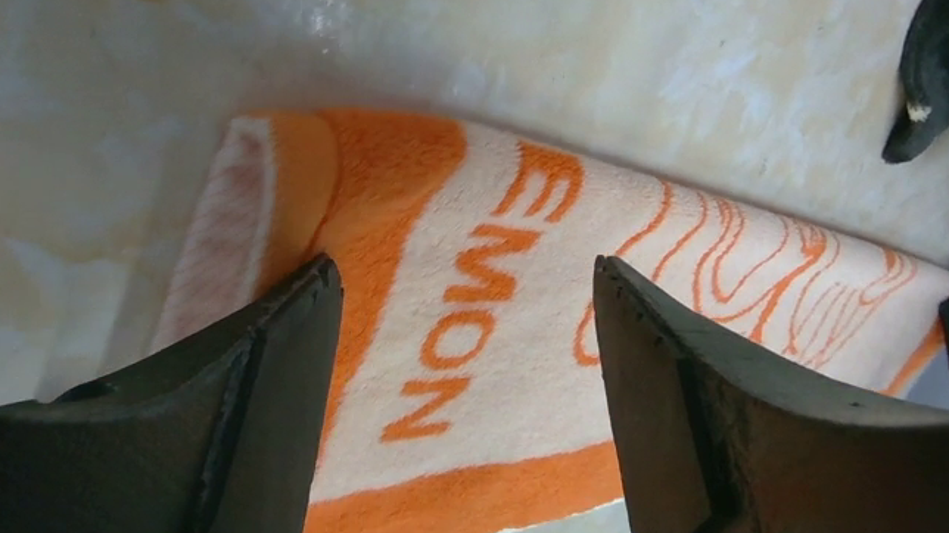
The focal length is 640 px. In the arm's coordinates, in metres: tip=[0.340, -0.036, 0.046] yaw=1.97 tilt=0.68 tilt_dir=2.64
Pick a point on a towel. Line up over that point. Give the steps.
Towel: pixel (466, 218)
Spot straight below the gripper: (419, 230)
Gap right in the image ≈ 0.014 m
Gap up in the image ≈ -0.002 m
Image right, in the arm's axes = (cos(yaw), sin(yaw)) = (cos(1.97), sin(1.97)) = (-0.389, 0.921)
Image up, in the arm's axes = (-sin(yaw), cos(yaw)) = (-0.921, -0.389)
Move = gap right × image right + gap up × image up = 0.014 × (-0.389, 0.921) + (-0.002) × (-0.921, -0.389) = (-0.004, 0.014) m
New position = tip + move = (0.340, -0.036) + (-0.004, 0.014) = (0.336, -0.022) m
Distance to move = √((-0.004)² + 0.014²) = 0.015 m
Lined up already (within 0.02 m)? 0.015 < 0.02, so yes
